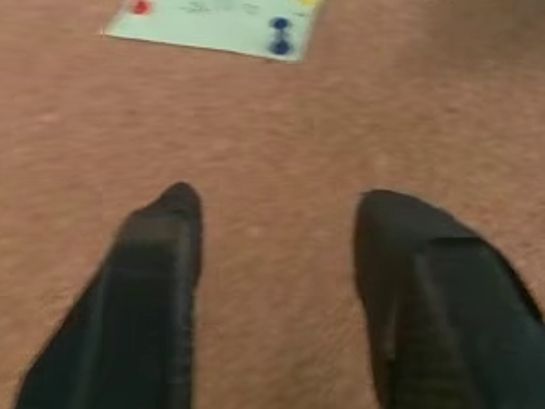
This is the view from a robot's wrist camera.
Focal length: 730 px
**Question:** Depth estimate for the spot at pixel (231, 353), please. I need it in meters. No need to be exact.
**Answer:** 0.18m.

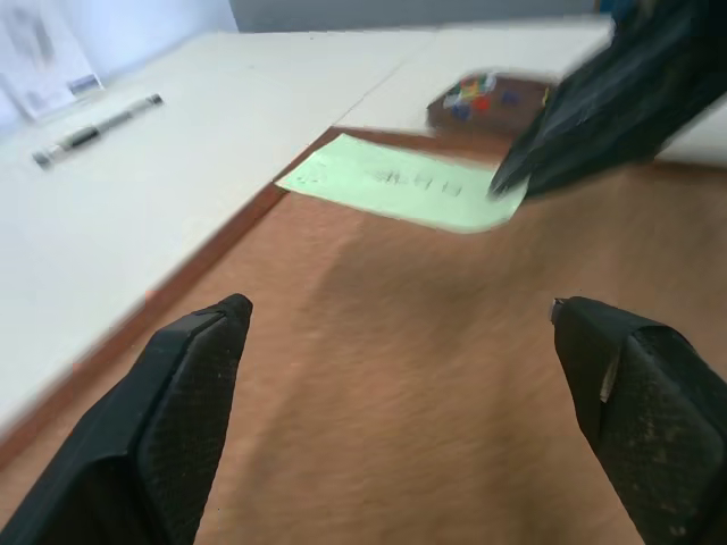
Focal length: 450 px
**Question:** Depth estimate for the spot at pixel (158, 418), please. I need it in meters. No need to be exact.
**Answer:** 0.06m.

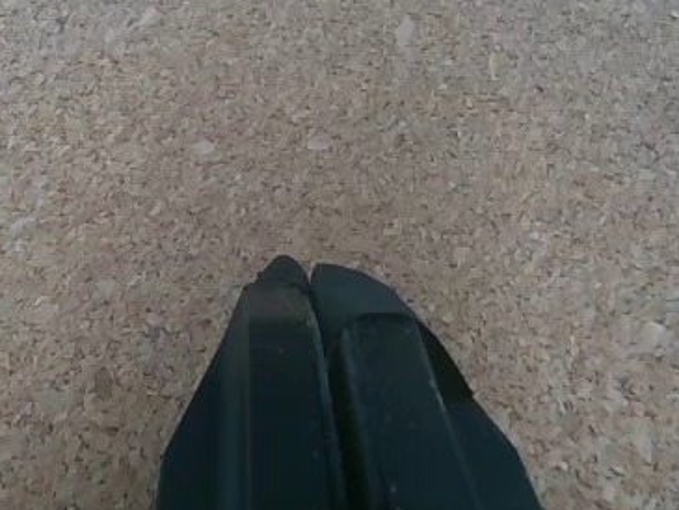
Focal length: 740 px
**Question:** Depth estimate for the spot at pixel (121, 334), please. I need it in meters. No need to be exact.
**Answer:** 0.10m.

